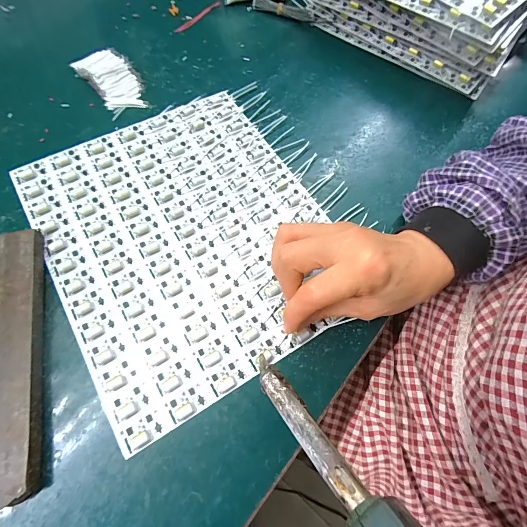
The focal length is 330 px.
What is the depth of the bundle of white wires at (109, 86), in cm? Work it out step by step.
Edge pixels: (96, 51), (142, 108)
True size ≈ 8.4 cm
Apparent size = √((142 - 96)² + (108 - 51)²) = 73 px
Depth = focal length · true size / apparent size = 330 · 8.4 / 73 = 38.0 cm
